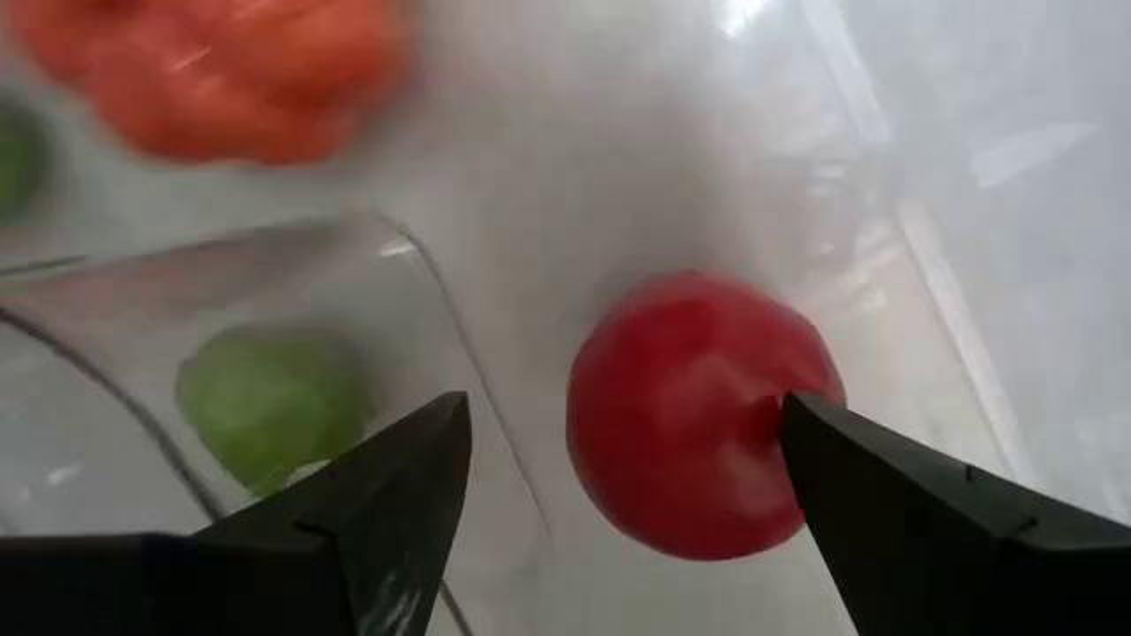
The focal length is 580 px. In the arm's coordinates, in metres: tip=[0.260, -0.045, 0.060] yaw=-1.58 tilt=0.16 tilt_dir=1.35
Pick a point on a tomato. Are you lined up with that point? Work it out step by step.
Tomato: at (693, 361)
Going straight down, the gripper lands at: (631, 397)
Offset right in the image ~ 0.013 m
Offset up in the image ~ 0.008 m
Image right, in the arm's axes = (cos(yaw), sin(yaw)) = (cos(-1.58), sin(-1.58)) = (-0.009, -1.000)
Image up, in the arm's axes = (-sin(yaw), cos(yaw)) = (1.000, -0.009)
Move = offset right * image right + offset up * image up = 0.013 * (-0.009, -1.000) + 0.008 * (1.000, -0.009) = (0.008, -0.013) m
New position = tip + move = (0.260, -0.045) + (0.008, -0.013) = (0.268, -0.058) m
Distance to move = sqrt(0.008**2 + (-0.013)**2) = 0.015 m
Lined up (within 0.02 m)? 0.015 < 0.02, so yes
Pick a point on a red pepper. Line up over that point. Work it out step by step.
Red pepper: at (218, 78)
Going straight down, the gripper lands at: (631, 397)
Offset right in the image ~ -0.078 m
Offset up in the image ~ 0.062 m
Image right, in the arm's axes = (cos(yaw), sin(yaw)) = (cos(-1.58), sin(-1.58)) = (-0.009, -1.000)
Image up, in the arm's axes = (-sin(yaw), cos(yaw)) = (1.000, -0.009)
Move = offset right * image right + offset up * image up = -0.078 * (-0.009, -1.000) + 0.062 * (1.000, -0.009) = (0.063, 0.077) m
New position = tip + move = (0.260, -0.045) + (0.063, 0.077) = (0.323, 0.032) m
Distance to move = sqrt(0.063**2 + 0.077**2) = 0.099 m
Lined up before moving (within 0.02 m)? 0.099 >= 0.02, so no
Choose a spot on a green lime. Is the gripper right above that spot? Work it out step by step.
Green lime: at (22, 129)
Going straight down, the gripper lands at: (631, 397)
Offset right in the image ~ -0.176 m
Offset up in the image ~ 0.053 m
Image right, in the arm's axes = (cos(yaw), sin(yaw)) = (cos(-1.58), sin(-1.58)) = (-0.009, -1.000)
Image up, in the arm's axes = (-sin(yaw), cos(yaw)) = (1.000, -0.009)
Move = offset right * image right + offset up * image up = -0.176 * (-0.009, -1.000) + 0.053 * (1.000, -0.009) = (0.055, 0.176) m
New position = tip + move = (0.260, -0.045) + (0.055, 0.176) = (0.315, 0.131) m
Distance to move = sqrt(0.055**2 + 0.176**2) = 0.184 m
Lined up (within 0.02 m)? 0.184 >= 0.02, so no
